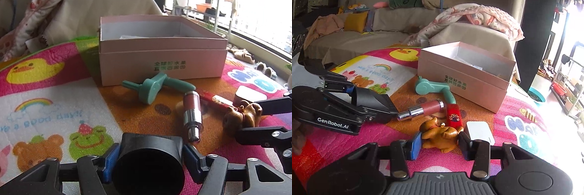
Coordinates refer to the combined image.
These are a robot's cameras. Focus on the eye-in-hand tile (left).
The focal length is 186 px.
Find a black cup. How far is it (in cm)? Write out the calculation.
Pixel: (149, 169)
Edge pixels: (115, 164), (183, 169)
Size in pixels = √((183 - 115)² + (169 - 164)²) = 68 px
Physical size ≈ 4.0 cm
Depth = focal length · physical size / size in pixels = 186 · 4.0 / 68 = 10.9 cm
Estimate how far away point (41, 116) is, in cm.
19.4
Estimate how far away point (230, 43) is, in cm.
219.1
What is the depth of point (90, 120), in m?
0.201
